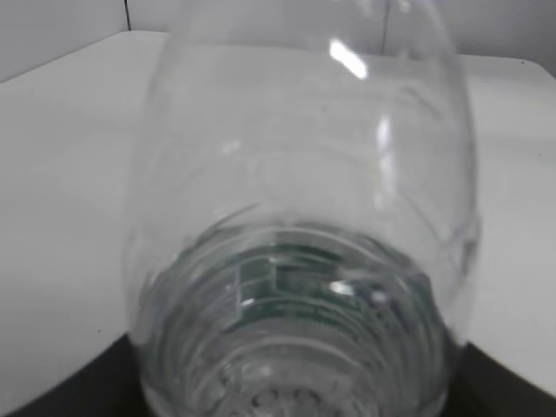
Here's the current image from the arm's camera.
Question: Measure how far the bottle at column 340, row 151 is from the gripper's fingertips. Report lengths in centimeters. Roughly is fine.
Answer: 21 cm

